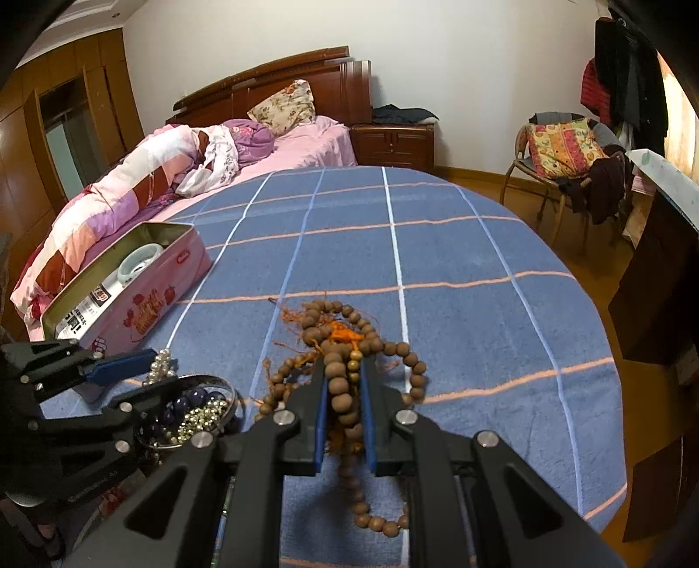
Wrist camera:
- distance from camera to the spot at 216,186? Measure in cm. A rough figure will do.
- Somewhere near 91 cm.
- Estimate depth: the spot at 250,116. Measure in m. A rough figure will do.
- Roughly 1.51 m.
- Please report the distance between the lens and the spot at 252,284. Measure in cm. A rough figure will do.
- Looks like 22 cm.
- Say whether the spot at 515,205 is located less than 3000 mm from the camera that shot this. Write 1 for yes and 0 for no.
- 1
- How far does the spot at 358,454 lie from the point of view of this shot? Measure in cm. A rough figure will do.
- About 11 cm from the camera.
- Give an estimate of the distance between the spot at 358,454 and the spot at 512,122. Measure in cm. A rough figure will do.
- The distance is about 218 cm.
